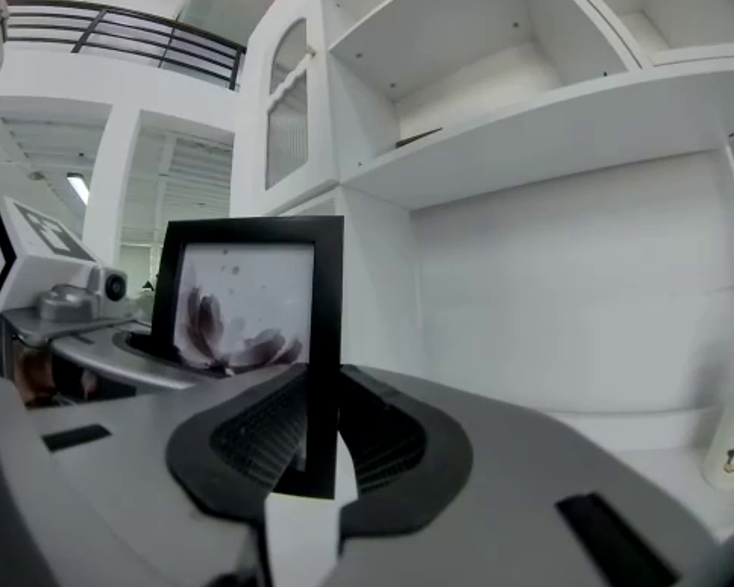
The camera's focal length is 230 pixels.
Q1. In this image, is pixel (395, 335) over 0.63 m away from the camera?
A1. No

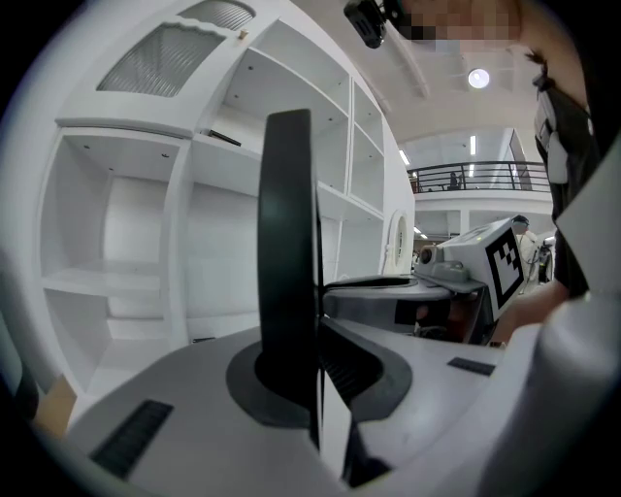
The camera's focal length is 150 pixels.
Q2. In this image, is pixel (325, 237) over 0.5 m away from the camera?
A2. Yes

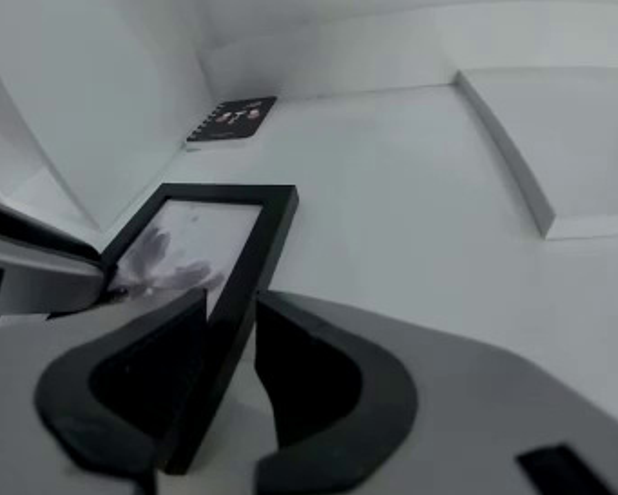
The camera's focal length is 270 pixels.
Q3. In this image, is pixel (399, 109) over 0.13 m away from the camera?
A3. Yes

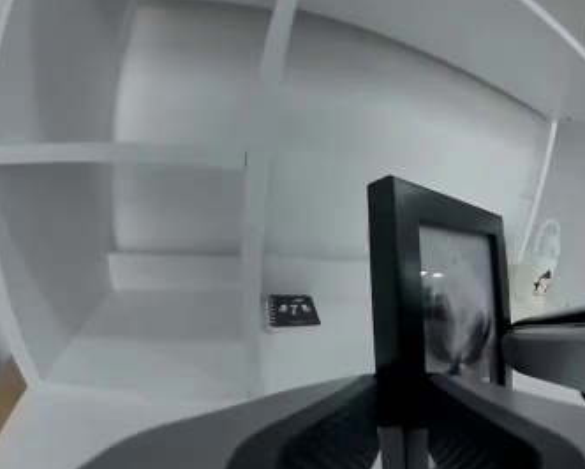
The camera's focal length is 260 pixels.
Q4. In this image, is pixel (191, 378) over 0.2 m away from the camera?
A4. Yes

